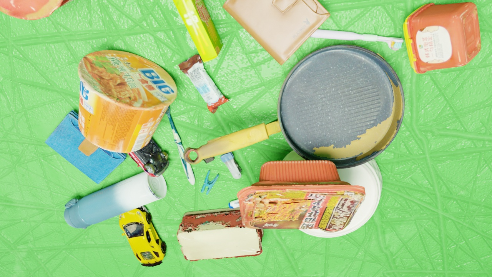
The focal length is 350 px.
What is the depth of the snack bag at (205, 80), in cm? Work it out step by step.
Endpoints: (183, 61), (215, 111)
True size ~ 10.2 cm
Size in the image = sqrt((215 - 183)**2 + (111 - 61)**2) = 59 px
Distance = focal length * true size / size in the image = 350 * 10.2 / 59 = 60.5 cm
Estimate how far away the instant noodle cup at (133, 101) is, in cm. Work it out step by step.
Endpoints: (125, 51), (125, 153)
True size ~ 16.6 cm
Size in the image = 153 - 51 = 102 px
Distance = focal length * true size / size in the image = 350 * 16.6 / 102 = 57.0 cm
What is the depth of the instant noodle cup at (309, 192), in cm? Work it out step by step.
Endpoints: (237, 193), (364, 198)
True size ~ 20.5 cm
Size in the image = sqrt((364 - 237)**2 + (198 - 193)**2) = 127 px
Distance = focal length * true size / size in the image = 350 * 20.5 / 127 = 56.5 cm
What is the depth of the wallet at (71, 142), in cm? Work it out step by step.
Endpoints: (58, 124), (113, 170)
True size ~ 13.8 cm
Size in the image = sqrt((113 - 58)**2 + (170 - 124)**2) = 72 px
Distance = focal length * true size / size in the image = 350 * 13.8 / 72 = 67.1 cm
